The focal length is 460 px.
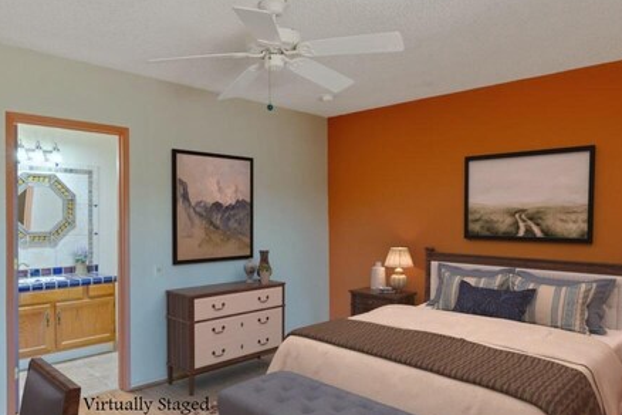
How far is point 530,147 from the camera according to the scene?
4.25 m

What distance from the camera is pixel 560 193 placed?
409cm

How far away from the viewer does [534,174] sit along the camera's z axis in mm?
4203

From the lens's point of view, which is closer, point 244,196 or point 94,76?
point 94,76

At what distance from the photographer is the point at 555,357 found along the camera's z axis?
9.05 feet

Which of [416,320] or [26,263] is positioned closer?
[416,320]

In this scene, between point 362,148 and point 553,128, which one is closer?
point 553,128

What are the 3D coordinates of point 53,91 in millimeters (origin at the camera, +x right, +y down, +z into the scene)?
(-1958, -877, 3383)

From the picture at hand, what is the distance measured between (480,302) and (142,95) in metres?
3.33

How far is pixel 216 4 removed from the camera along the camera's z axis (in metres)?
2.66

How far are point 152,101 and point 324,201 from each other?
2.48 metres

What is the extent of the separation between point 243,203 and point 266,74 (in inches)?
55.9

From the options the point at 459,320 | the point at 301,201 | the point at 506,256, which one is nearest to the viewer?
the point at 459,320

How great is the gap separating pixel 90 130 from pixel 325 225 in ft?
9.92

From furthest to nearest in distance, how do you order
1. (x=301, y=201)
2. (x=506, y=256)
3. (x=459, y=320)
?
(x=301, y=201), (x=506, y=256), (x=459, y=320)

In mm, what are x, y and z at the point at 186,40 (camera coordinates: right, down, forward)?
(-858, -1137, 3161)

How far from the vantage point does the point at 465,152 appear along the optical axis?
4626 mm

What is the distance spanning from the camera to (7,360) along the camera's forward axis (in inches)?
122

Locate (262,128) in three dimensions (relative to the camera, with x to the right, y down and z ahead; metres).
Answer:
(-0.54, -0.84, 4.99)

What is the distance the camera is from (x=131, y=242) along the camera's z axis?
3.82 meters

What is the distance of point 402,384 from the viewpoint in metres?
2.53

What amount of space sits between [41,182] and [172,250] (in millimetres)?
2057

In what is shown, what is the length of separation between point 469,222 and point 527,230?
51cm
